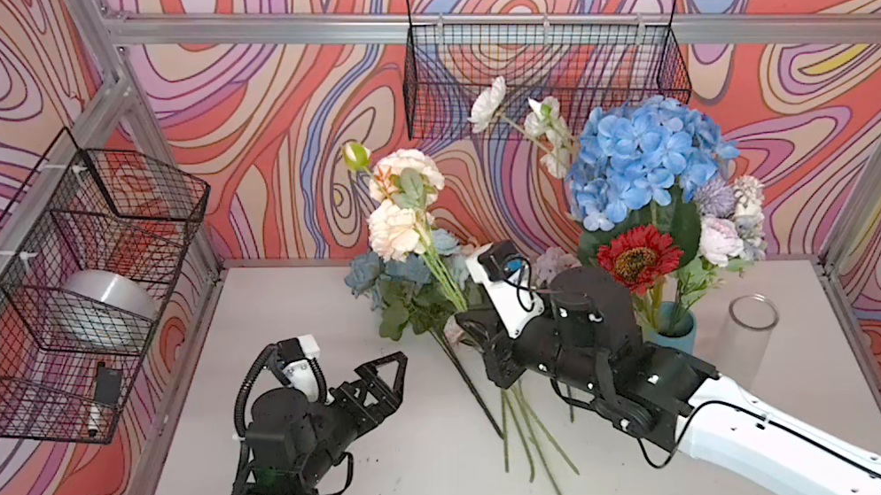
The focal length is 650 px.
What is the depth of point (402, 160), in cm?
67.3
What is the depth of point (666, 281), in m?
0.832
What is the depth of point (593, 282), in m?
0.573
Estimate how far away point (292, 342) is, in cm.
77.2
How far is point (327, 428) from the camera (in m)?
0.733
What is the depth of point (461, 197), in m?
1.185
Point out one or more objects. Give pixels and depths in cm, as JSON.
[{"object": "bright blue hydrangea stem", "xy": [637, 151], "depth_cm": 67.3}, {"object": "white poppy flower stem", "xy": [541, 125], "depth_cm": 80.7}]
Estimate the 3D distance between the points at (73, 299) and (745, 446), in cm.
68.8
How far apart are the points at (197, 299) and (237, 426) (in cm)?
69.3
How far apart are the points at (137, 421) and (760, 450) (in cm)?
92.1
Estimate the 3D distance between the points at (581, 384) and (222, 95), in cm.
76.7
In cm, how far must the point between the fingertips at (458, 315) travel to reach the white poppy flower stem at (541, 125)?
26.6
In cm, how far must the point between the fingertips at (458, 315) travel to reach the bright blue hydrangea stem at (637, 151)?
26.3
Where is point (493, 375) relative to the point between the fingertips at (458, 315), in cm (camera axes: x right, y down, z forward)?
4.0, 6.4, -6.8
